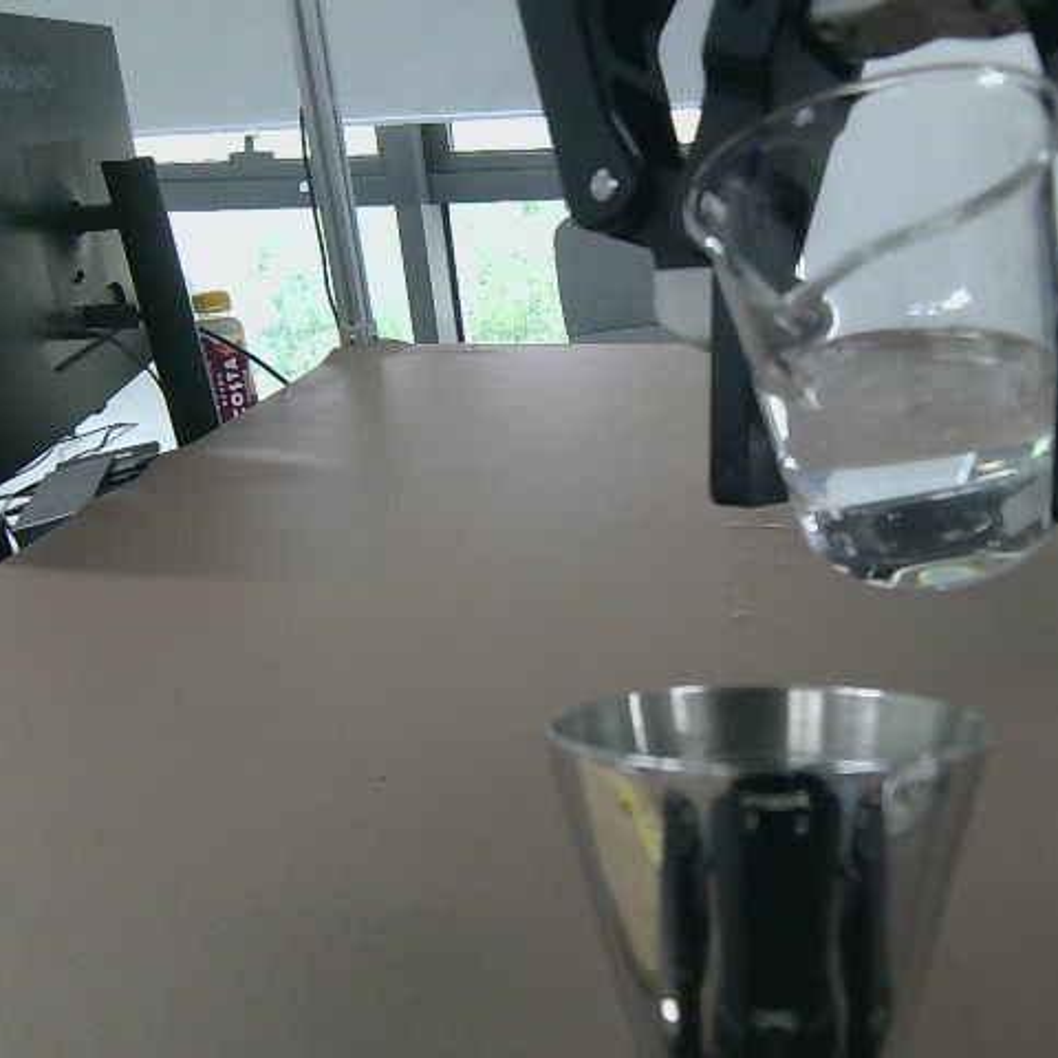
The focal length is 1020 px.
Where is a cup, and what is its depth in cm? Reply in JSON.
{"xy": [871, 221], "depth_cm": 13.1}
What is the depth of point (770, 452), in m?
0.172
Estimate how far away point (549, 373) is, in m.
1.053
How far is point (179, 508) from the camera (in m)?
0.752
